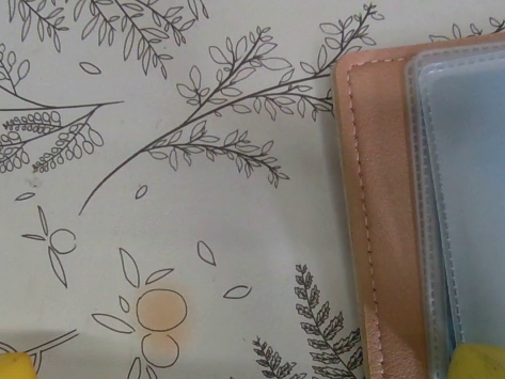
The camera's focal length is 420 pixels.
three-part fingertip move to the card holder seen at (375, 227) ... 3.2 centimeters to the right, 2.6 centimeters up, 2.0 centimeters forward
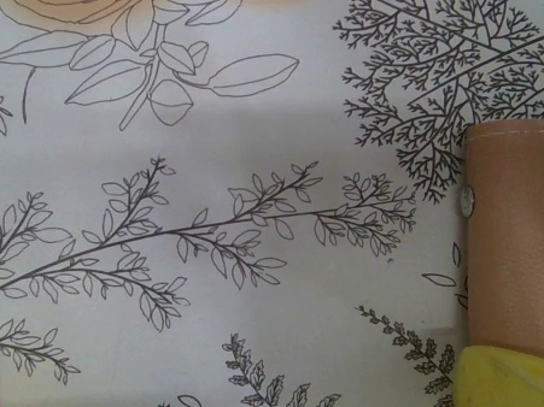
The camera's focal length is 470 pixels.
three-part fingertip move to the card holder seen at (533, 240) ... 6.2 centimeters to the right, 2.5 centimeters up, 1.0 centimeters forward
